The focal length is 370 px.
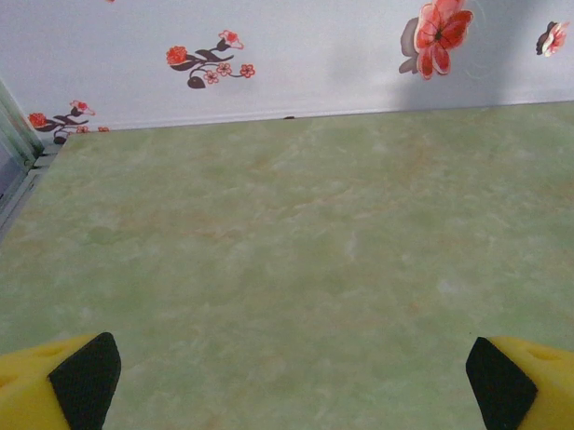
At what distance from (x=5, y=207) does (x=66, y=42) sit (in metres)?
0.232

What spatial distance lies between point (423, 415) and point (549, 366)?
0.787 feet

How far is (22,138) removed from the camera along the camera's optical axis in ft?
1.800

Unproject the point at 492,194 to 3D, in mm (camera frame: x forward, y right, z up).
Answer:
(427, 242, 25)

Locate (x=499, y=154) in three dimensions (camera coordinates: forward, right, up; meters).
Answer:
(0.475, 0.279, 0.080)

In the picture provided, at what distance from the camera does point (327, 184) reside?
1.485 ft

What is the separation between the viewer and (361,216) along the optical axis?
1.359ft

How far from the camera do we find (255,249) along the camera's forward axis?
389mm

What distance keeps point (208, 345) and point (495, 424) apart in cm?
27.3

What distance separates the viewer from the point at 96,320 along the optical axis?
1.126 feet

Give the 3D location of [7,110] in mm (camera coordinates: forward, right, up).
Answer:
(526, -401, 150)

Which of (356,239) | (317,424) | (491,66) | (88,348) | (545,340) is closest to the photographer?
(88,348)

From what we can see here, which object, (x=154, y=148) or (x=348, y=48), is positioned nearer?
(x=348, y=48)

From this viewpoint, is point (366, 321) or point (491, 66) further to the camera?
point (491, 66)

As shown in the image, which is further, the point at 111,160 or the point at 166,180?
the point at 111,160

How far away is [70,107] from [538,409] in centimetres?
62.5

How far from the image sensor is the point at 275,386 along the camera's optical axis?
0.962 feet

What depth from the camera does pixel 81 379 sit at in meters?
0.079

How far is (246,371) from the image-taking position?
0.993 ft

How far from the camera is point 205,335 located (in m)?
0.327

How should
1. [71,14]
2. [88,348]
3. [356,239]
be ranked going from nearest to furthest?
[88,348], [356,239], [71,14]

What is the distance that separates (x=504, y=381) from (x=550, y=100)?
62.8 centimetres

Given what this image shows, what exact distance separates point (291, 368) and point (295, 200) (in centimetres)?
19.7
